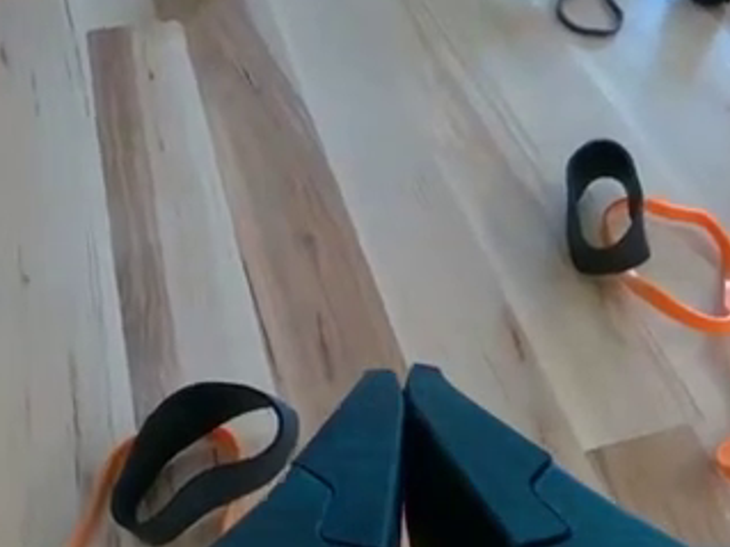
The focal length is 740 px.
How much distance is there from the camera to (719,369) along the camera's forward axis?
0.253m

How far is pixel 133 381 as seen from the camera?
0.232m

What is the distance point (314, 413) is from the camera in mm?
231

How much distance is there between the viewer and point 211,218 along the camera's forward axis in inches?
10.85

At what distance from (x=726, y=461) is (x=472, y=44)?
0.217m

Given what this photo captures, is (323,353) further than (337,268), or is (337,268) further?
(337,268)

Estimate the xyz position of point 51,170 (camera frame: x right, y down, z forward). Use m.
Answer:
(-0.122, -0.040, 0.283)

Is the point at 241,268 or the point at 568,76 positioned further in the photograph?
the point at 568,76

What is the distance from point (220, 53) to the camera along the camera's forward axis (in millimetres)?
336

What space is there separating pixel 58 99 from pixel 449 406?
0.275m

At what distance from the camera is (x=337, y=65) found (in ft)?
1.106

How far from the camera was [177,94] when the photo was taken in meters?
0.316

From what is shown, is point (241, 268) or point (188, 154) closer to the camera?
point (241, 268)

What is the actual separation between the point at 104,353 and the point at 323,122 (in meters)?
0.135

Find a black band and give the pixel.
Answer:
(200, 429)

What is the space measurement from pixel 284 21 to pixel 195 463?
0.226m

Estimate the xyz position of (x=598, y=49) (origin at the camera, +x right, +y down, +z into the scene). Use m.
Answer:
(0.112, -0.108, 0.360)

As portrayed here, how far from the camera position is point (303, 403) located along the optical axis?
9.15 inches
